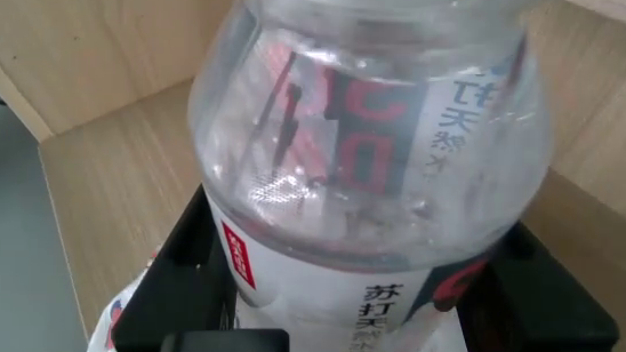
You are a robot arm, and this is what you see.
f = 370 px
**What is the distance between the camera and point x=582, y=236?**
That's 14.8 inches.

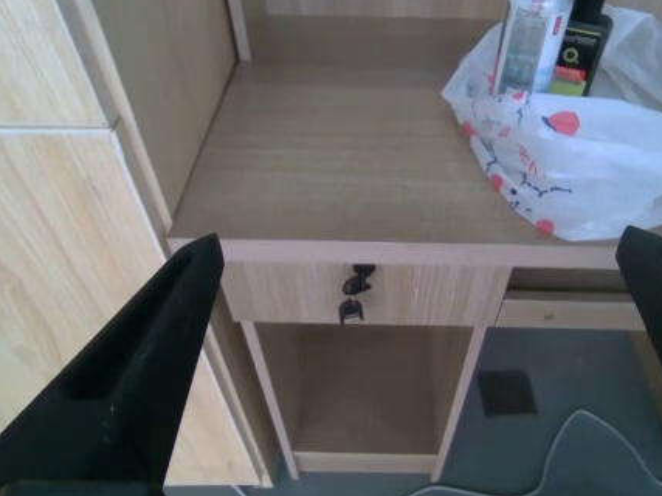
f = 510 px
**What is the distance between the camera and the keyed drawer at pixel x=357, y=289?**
That's 19.6 inches.

